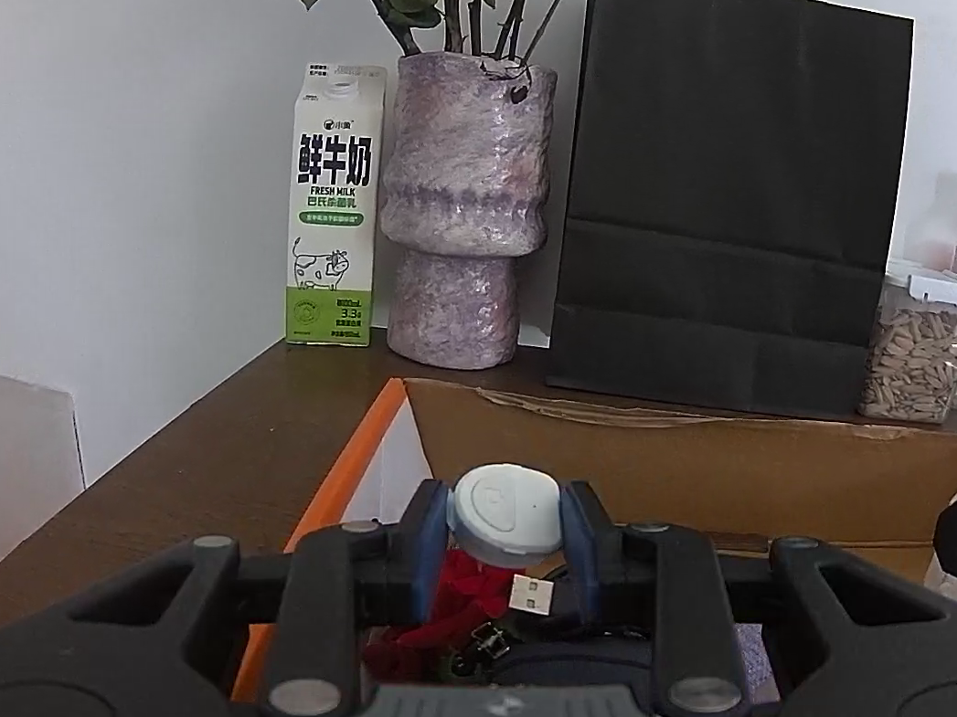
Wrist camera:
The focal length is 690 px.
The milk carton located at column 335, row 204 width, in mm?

approx. 71 mm

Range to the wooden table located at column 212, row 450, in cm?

approx. 36.7 cm

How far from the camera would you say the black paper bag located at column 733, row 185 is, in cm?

approx. 47.7 cm

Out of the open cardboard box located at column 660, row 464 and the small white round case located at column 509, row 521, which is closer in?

the small white round case

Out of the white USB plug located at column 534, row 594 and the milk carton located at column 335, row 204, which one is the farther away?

the milk carton

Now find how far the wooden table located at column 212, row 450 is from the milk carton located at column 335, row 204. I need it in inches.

approx. 9.3 in

